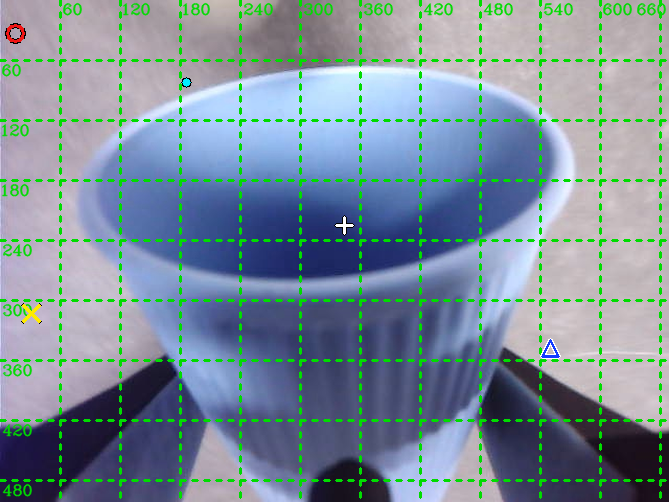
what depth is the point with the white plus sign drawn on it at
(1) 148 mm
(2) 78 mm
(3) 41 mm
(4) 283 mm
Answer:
1
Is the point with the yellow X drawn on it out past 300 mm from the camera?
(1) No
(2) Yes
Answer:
1
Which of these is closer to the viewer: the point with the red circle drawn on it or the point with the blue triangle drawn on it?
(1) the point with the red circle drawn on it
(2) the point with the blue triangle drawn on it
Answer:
1
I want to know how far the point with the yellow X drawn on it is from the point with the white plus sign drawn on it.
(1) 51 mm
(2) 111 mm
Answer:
2
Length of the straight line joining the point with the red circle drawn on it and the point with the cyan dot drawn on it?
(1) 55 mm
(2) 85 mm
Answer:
1
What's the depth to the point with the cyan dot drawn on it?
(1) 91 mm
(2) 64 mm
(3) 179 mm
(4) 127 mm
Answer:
3
